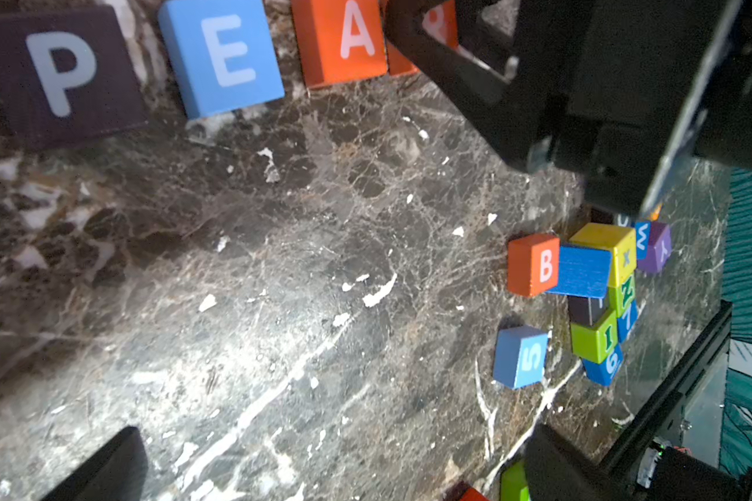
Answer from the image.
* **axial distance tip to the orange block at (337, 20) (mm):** 89
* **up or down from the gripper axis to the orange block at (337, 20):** up
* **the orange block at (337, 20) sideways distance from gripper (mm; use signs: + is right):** +1
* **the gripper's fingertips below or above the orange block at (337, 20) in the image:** below
